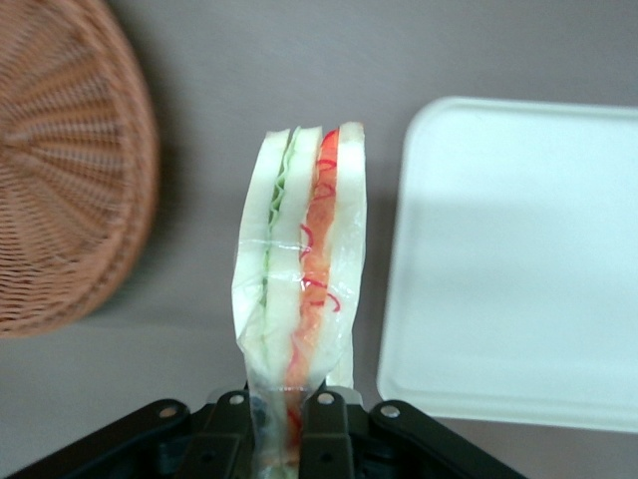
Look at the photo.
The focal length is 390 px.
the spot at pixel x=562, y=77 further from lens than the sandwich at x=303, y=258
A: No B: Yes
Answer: B
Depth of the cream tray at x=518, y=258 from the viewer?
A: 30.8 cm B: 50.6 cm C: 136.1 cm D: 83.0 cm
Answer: A
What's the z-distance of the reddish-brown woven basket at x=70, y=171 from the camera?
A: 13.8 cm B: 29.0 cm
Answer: B
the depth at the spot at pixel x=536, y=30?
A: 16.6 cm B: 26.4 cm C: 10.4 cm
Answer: B
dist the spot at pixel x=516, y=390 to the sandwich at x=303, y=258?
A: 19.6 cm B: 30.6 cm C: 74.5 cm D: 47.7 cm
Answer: B
